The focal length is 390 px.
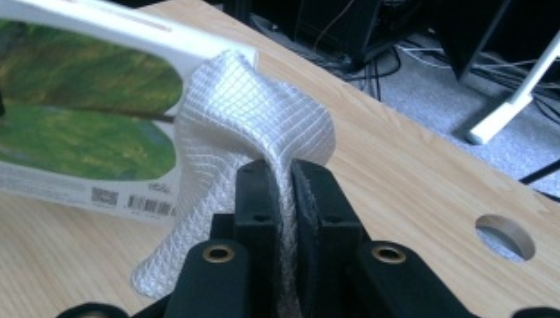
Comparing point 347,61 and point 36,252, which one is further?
point 347,61

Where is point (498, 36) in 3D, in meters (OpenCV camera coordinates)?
(0.965, -0.542, 1.860)

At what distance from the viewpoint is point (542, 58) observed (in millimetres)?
1574

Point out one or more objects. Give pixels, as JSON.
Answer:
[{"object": "white mesh cloth", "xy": [257, 123]}]

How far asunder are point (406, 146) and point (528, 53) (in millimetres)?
1674

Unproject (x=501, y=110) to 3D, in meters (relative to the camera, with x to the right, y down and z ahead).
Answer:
(0.872, -0.190, 1.642)

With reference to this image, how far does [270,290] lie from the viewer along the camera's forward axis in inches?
3.09

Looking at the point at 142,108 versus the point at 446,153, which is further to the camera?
the point at 446,153

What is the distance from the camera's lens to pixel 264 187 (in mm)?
91

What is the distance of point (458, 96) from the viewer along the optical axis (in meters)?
1.74

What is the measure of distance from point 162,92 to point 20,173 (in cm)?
9.7

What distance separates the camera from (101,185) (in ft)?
0.65

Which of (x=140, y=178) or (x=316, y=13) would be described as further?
(x=316, y=13)

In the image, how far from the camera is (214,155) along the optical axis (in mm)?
127

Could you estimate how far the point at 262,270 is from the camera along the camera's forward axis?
3.07 inches

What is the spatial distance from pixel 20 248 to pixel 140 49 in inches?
8.41

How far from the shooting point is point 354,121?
1.478 feet

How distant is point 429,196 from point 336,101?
0.16 metres
